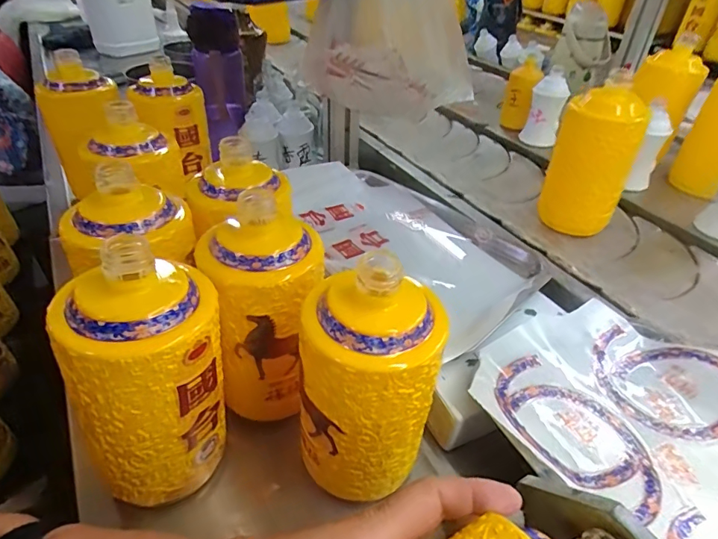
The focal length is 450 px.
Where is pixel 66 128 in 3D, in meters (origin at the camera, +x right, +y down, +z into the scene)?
(-0.363, -0.175, 0.558)

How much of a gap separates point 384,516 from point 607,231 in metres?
0.51

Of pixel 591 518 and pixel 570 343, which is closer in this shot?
pixel 591 518

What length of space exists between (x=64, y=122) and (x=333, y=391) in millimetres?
521

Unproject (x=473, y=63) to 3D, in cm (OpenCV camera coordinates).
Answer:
(27.7, -49.6, 108.6)

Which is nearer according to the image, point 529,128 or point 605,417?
point 605,417

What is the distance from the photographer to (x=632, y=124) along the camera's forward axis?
1.618ft

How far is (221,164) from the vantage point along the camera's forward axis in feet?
1.25

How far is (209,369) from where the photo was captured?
271 mm

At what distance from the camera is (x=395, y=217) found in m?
0.54

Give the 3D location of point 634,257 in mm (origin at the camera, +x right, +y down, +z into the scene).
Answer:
(333, -15, 545)

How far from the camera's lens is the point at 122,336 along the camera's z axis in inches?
9.04

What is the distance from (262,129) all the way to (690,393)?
0.56 meters

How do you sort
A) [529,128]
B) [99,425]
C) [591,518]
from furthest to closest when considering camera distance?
[529,128]
[99,425]
[591,518]

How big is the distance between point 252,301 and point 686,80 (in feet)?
2.31

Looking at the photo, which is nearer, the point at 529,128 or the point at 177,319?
the point at 177,319

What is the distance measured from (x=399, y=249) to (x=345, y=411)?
26.7 centimetres

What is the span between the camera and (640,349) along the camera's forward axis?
39.2 cm

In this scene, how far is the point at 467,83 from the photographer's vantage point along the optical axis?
0.54 metres

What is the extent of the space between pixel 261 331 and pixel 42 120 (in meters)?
0.47

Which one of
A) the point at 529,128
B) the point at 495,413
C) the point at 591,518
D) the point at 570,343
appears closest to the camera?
the point at 591,518

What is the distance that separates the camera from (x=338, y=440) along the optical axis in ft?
0.91

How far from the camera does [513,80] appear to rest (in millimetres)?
753
